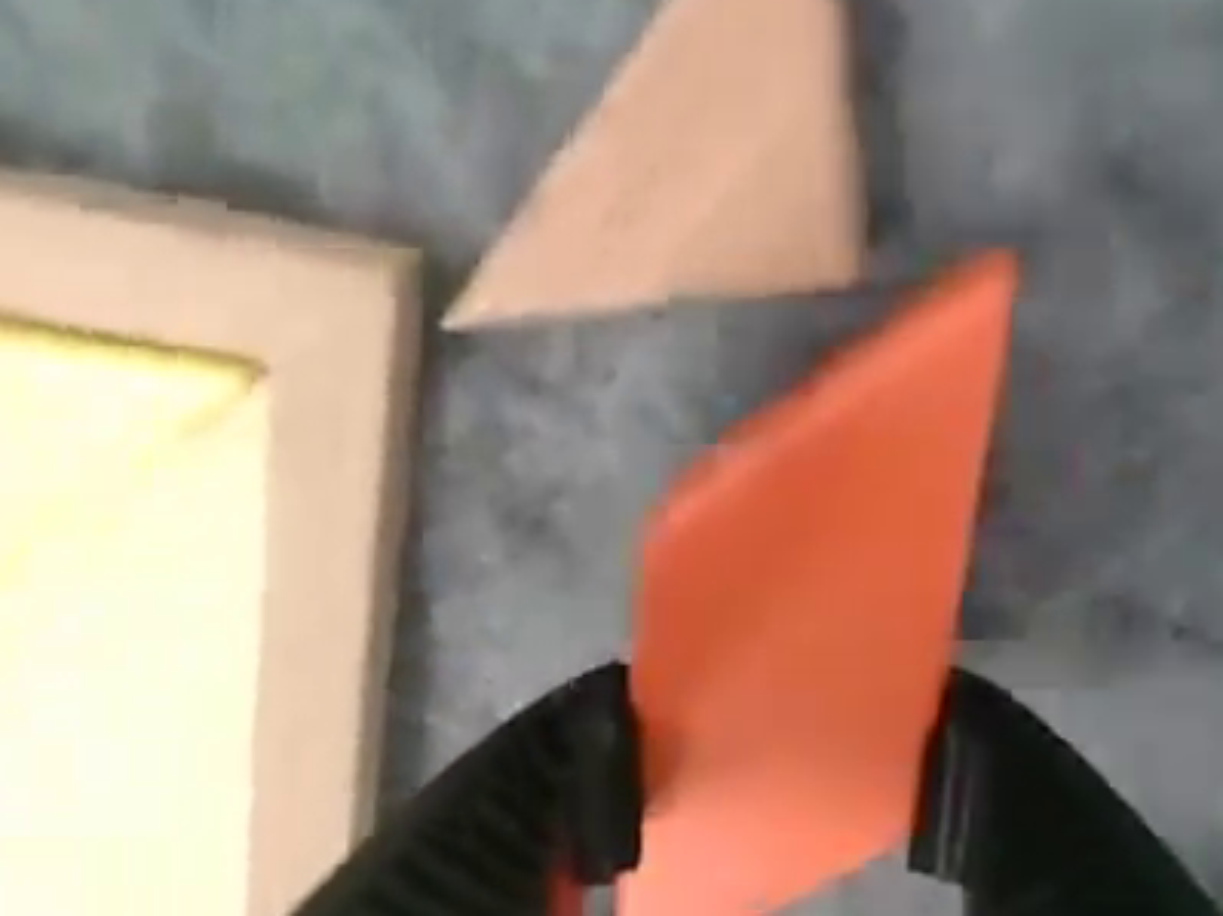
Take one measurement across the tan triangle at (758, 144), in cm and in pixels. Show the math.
True size ≈ 2.2 cm
Opposite edges: (629, 53), (864, 219)
Size in the image = √((864 - 629)² + (219 - 53)²) = 288 px
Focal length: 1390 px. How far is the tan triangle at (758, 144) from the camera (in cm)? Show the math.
Distance from the camera = focal length · true size / size in the image = 1390 · 2.2 / 288 = 10.6 cm
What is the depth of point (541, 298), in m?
0.11
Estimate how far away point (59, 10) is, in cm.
10.8
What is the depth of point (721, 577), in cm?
10.7
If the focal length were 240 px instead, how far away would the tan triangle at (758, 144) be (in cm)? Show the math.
Distance from the camera = focal length · true size / size in the image = 240 · 2.2 / 288 = 1.8 cm
